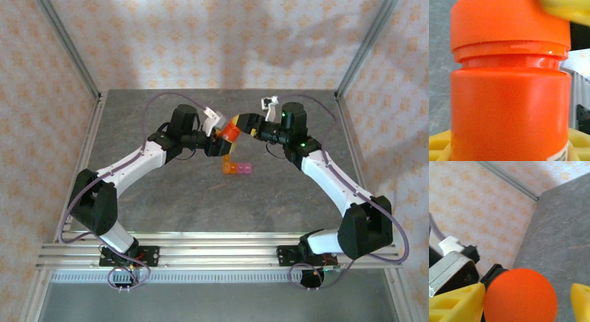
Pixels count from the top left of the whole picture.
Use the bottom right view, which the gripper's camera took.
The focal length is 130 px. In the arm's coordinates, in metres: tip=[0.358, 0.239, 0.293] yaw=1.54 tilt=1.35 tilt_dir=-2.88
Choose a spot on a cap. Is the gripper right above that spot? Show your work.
Cap: at (520, 295)
Where the gripper would land: (532, 290)
Gap right in the image ≈ -0.007 m
Gap up in the image ≈ -0.002 m
Image right, in the arm's axes = (cos(yaw), sin(yaw)) = (cos(1.54), sin(1.54)) = (0.031, 1.000)
Image up, in the arm's axes = (-sin(yaw), cos(yaw)) = (-1.000, 0.031)
Move = gap right × image right + gap up × image up = -0.007 × (0.031, 1.000) + (-0.002) × (-1.000, 0.031) = (0.002, -0.007) m
New position = tip + move = (0.358, 0.239) + (0.002, -0.007) = (0.360, 0.232) m
Length of the move = √(0.002² + (-0.007)²) = 0.007 m
Lined up (within 0.02 m)? 0.007 < 0.02, so yes
